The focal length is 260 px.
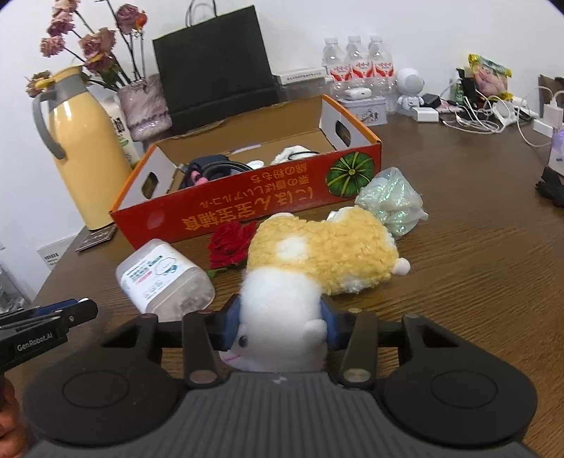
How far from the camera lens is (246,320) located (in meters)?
0.12

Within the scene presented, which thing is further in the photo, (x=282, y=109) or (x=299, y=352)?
(x=282, y=109)

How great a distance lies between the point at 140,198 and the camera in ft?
1.11

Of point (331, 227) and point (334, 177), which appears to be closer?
point (331, 227)

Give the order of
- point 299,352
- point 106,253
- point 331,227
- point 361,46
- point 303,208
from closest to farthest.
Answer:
point 299,352, point 331,227, point 303,208, point 106,253, point 361,46

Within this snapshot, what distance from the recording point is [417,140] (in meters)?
0.44

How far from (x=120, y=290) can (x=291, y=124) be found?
0.39m

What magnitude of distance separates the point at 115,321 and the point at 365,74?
70.4 centimetres

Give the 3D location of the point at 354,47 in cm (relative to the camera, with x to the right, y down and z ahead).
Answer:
(18.6, -48.1, 52.6)

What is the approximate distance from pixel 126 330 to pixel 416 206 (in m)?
0.23

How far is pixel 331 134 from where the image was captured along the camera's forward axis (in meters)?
0.41

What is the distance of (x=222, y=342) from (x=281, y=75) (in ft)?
1.73

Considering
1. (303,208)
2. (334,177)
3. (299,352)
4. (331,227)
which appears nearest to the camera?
(299,352)

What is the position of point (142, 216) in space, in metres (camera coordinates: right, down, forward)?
(-0.162, -0.023, 0.278)

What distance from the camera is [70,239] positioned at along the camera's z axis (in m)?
0.83

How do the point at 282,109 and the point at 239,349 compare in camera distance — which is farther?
the point at 282,109

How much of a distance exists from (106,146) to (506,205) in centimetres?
61.8

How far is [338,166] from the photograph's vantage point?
0.891 feet

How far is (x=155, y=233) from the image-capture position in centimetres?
29.9

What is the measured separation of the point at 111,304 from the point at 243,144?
35.5cm

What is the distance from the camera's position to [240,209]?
0.29m

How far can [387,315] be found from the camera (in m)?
0.18

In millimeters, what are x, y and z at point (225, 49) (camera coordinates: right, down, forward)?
(-121, -401, 455)
